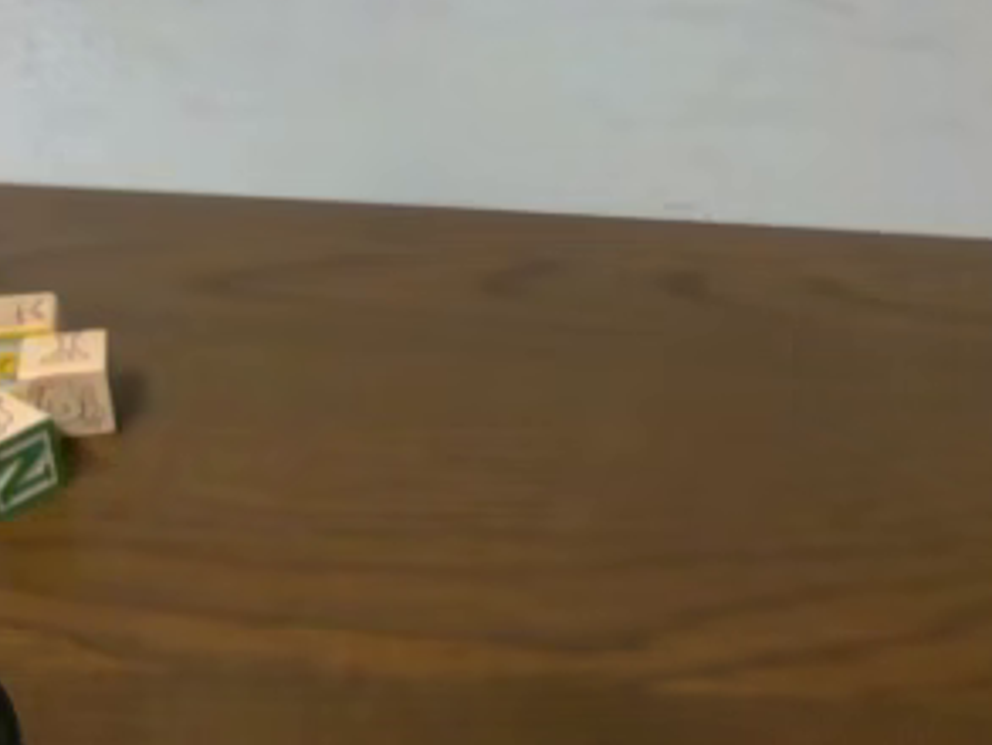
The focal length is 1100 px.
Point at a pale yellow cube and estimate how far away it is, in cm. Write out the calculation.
Location: (62, 374)
Opposite edges: (55, 333), (63, 431)
Apparent size = √((63 − 55)² + (431 − 333)²) = 98 px
Physical size ≈ 3.6 cm
Distance = focal length × physical size ÷ apparent size = 1100 × 3.6 ÷ 98 = 40.4 cm
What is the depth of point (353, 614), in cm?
34.2
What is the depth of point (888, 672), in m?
0.34
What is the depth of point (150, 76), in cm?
56.9
